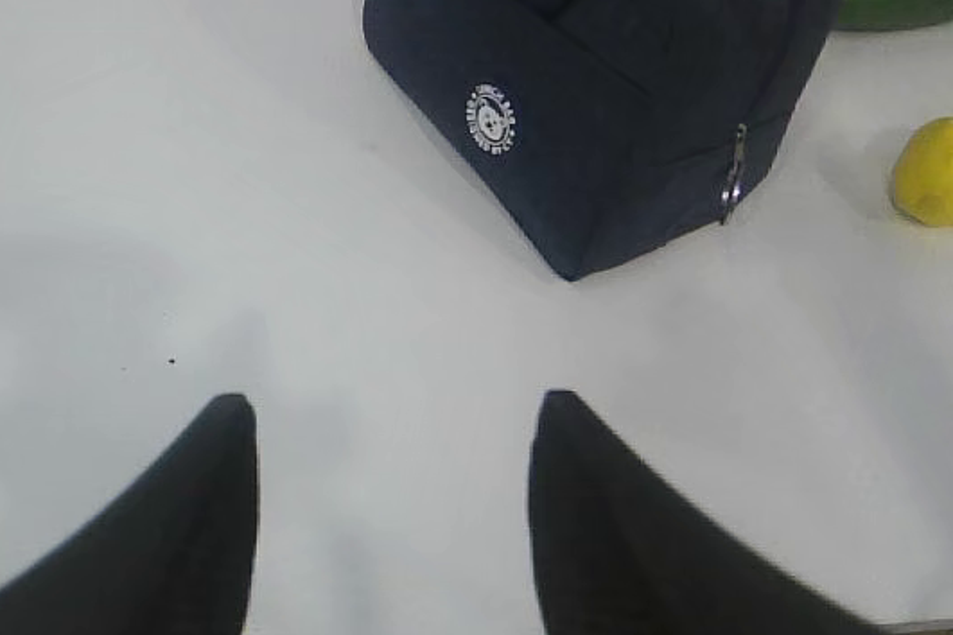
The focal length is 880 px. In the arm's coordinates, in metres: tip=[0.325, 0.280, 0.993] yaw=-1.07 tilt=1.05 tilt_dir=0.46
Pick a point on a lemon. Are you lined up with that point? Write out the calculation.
Lemon: at (923, 169)
Where the gripper would land, going straight down: below the image
Gap right in the image ≈ 0.293 m
Gap up in the image ≈ 0.269 m
Image right, in the arm's axes = (cos(yaw), sin(yaw)) = (cos(-1.07), sin(-1.07)) = (0.480, -0.877)
Image up, in the arm's axes = (-sin(yaw), cos(yaw)) = (0.877, 0.480)
Move = gap right × image right + gap up × image up = 0.293 × (0.480, -0.877) + 0.269 × (0.877, 0.480) = (0.377, -0.128) m
New position = tip + move = (0.325, 0.280) + (0.377, -0.128) = (0.702, 0.152) m
Distance to move = √(0.377² + (-0.128)²) = 0.398 m
Lined up (within 0.02 m)? 0.398 ≥ 0.02, so no
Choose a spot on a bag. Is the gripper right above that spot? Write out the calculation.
Bag: at (612, 22)
Where the gripper would land, going straight down: below the image
Gap right in the image ≈ 0.097 m
Gap up in the image ≈ 0.240 m
Image right, in the arm's axes = (cos(yaw), sin(yaw)) = (cos(-1.07), sin(-1.07)) = (0.480, -0.877)
Image up, in the arm's axes = (-sin(yaw), cos(yaw)) = (0.877, 0.480)
Move = gap right × image right + gap up × image up = 0.097 × (0.480, -0.877) + 0.240 × (0.877, 0.480) = (0.257, 0.030) m
New position = tip + move = (0.325, 0.280) + (0.257, 0.030) = (0.582, 0.310) m
Distance to move = √(0.257² + 0.030²) = 0.259 m
Lined up (within 0.02 m)? 0.259 ≥ 0.02, so no
